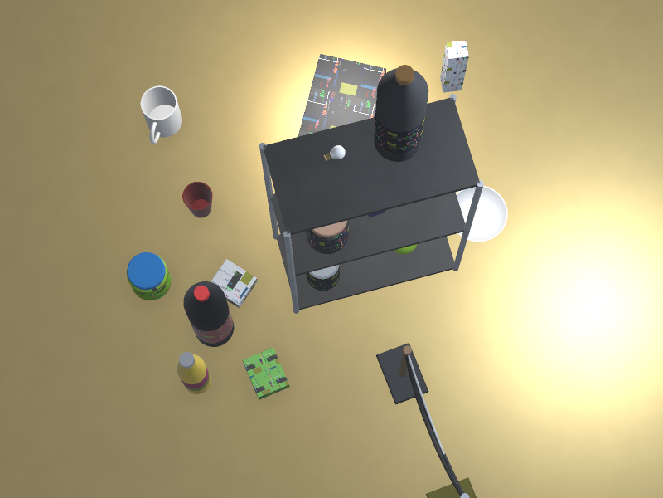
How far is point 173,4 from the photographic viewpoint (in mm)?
3398

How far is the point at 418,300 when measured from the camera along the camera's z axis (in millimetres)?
3195

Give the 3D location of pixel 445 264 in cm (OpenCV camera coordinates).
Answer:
(25.4, 3.4, 320.5)

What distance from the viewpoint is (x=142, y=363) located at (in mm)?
3159

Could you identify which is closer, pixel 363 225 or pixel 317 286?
pixel 363 225

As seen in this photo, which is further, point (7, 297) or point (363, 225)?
point (7, 297)

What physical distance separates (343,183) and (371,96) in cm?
65.8

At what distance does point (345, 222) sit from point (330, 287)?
0.396 metres

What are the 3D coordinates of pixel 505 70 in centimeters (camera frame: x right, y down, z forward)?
(40.4, -41.6, 334.7)

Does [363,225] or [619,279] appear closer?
[363,225]

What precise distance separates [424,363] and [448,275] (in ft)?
0.675

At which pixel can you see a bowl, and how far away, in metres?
(486,214), 3.245 metres

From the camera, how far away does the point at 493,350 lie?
10.376 feet

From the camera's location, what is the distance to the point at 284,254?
3.214 meters

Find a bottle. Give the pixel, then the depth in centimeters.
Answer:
(193,373), 298.2 centimeters

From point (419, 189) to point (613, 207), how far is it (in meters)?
0.772

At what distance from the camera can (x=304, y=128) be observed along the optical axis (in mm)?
3243

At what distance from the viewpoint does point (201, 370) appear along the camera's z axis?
9.840 ft

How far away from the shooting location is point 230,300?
10.392ft
